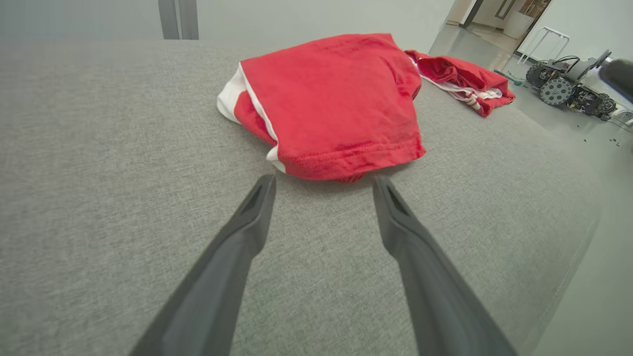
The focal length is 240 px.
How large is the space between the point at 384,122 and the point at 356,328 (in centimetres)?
13.5

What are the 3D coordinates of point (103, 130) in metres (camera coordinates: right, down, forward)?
(-0.153, -0.028, 0.167)

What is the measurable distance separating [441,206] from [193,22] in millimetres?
659

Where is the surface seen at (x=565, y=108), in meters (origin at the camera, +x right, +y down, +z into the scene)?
(2.028, -0.503, 1.875)

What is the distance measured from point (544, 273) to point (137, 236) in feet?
1.003

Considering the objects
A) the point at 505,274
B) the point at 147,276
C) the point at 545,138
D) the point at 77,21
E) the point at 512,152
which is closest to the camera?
the point at 147,276

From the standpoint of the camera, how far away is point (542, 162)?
32.3 centimetres

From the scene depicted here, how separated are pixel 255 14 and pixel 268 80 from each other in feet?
1.800

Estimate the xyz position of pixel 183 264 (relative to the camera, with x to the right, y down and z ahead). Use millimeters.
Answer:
(-69, 50, 124)

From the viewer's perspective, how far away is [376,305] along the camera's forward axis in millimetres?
140

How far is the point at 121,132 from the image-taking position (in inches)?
6.65

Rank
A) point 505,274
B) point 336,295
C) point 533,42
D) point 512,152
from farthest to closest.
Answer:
point 533,42 → point 512,152 → point 505,274 → point 336,295

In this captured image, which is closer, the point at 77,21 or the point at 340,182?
the point at 340,182

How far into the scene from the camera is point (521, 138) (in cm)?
35.1

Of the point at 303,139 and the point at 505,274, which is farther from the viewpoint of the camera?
the point at 505,274

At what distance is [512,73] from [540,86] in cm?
40.6

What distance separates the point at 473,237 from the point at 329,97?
0.163 meters

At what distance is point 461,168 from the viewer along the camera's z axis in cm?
24.9

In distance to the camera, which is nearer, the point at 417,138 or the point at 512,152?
the point at 417,138

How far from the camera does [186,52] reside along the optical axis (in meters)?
0.284

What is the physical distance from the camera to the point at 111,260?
0.380 feet

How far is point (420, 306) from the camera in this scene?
62 millimetres

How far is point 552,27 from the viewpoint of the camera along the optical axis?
251.2 centimetres
